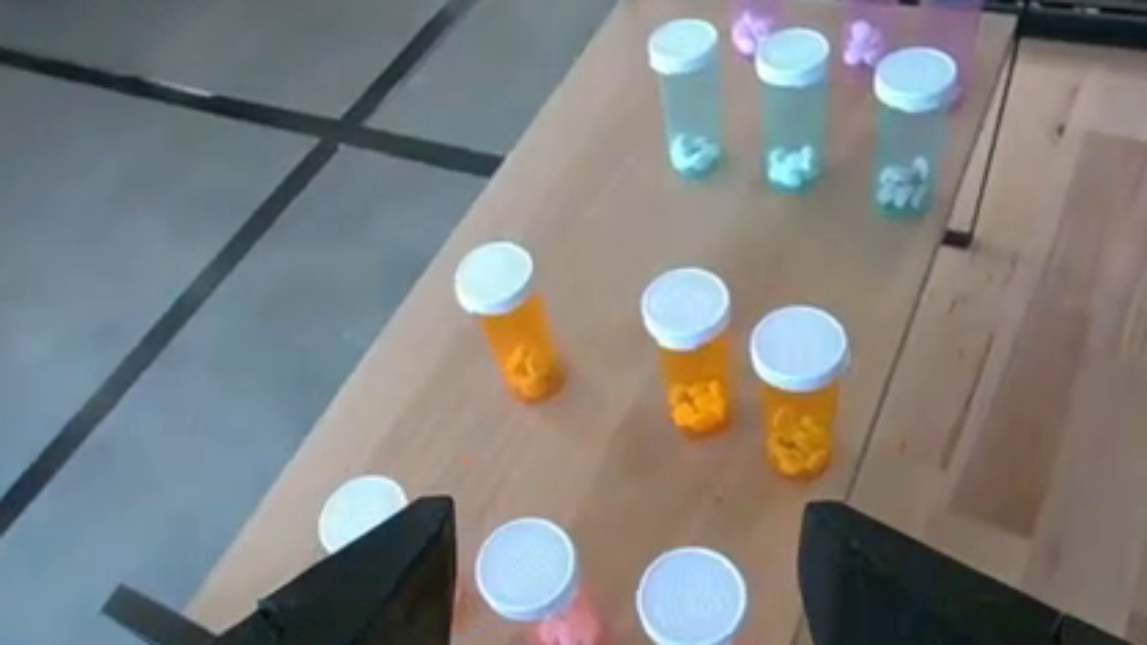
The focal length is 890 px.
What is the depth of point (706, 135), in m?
0.383
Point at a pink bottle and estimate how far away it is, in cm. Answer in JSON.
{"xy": [530, 577], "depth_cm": 23.1}
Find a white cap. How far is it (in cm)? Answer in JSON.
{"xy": [695, 585], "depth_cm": 22.0}
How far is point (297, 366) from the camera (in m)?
1.792
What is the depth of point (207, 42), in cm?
263.9
